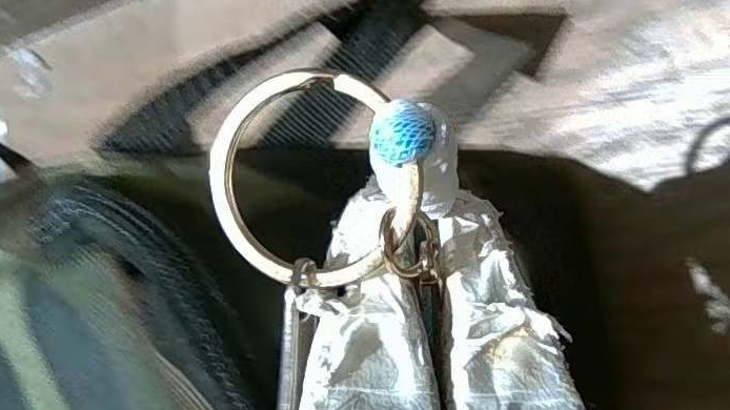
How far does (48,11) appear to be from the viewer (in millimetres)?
402

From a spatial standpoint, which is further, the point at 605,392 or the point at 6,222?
the point at 605,392

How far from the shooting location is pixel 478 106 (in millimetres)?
255

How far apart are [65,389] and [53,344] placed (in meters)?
0.010

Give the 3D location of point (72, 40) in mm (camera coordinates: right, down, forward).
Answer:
(-181, -101, 424)

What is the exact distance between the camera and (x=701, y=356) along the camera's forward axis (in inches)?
8.22

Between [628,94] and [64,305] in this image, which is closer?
[64,305]

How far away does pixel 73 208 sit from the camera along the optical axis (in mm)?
134

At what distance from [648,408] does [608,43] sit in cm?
12.0

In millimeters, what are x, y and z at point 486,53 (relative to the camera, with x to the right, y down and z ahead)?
(44, -55, 253)

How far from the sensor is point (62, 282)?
0.456 ft

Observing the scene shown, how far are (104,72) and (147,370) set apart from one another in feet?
1.053

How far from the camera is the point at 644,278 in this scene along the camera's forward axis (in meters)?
0.219

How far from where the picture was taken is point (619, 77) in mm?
223

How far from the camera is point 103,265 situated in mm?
130

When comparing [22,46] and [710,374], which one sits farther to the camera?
[22,46]

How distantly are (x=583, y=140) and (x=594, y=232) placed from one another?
31mm

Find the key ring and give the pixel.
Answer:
(305,177)
